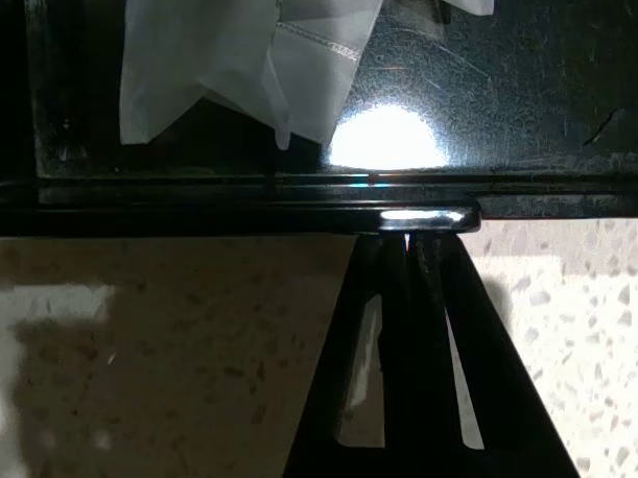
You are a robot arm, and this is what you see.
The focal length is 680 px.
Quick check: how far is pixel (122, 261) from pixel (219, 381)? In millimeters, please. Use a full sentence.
Measured point to point, pixel (122, 261) and pixel (219, 381) are 35mm apart.
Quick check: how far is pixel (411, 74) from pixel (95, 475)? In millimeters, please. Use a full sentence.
Measured point to point, pixel (411, 74) and pixel (95, 475) are 116mm apart.
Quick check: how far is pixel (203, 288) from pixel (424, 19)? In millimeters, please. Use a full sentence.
Measured point to point, pixel (203, 288) and pixel (424, 19) are 76mm apart.
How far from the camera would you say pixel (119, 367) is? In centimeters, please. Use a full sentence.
In this image, the depth of pixel (119, 367) is roughly 15.5cm.
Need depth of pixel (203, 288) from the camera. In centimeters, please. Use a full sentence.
Looking through the camera, pixel (203, 288) is about 15.4cm away.
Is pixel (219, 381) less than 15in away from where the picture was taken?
Yep.
